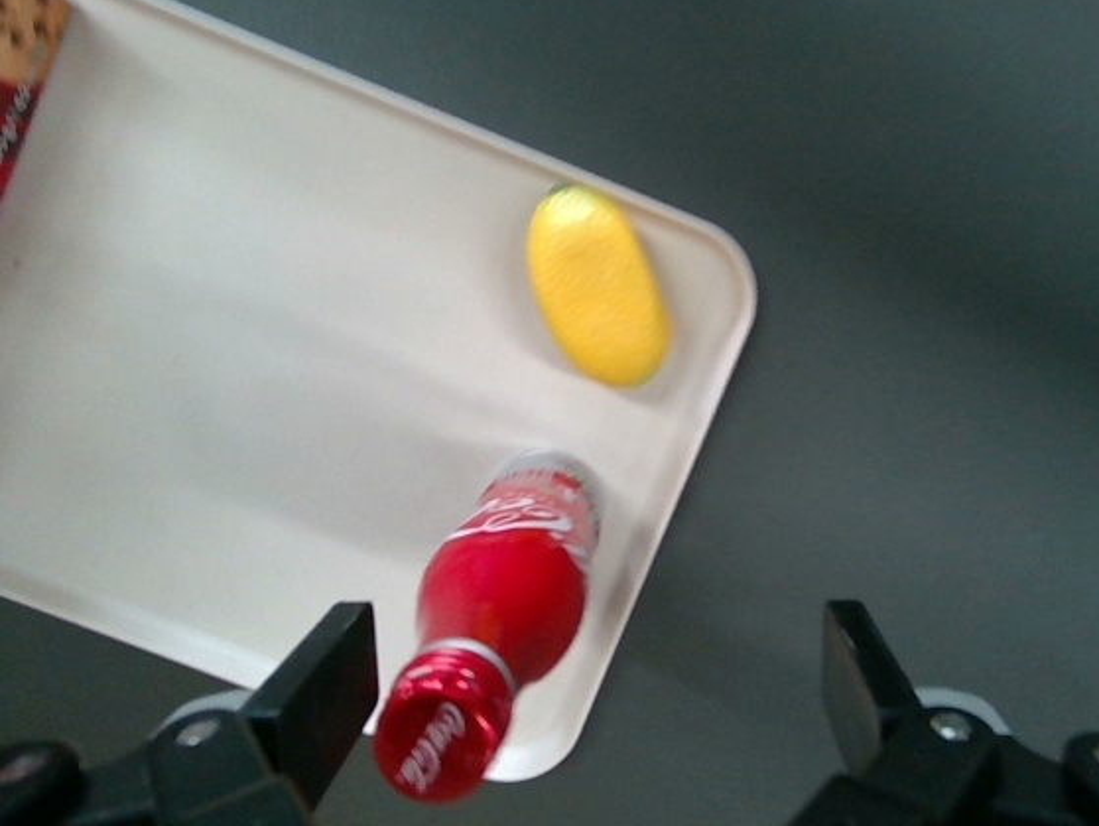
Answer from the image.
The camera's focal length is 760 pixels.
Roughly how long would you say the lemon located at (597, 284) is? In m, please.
0.085
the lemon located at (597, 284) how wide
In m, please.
0.046
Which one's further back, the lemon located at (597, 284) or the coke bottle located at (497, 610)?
lemon
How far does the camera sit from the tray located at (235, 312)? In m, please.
0.337
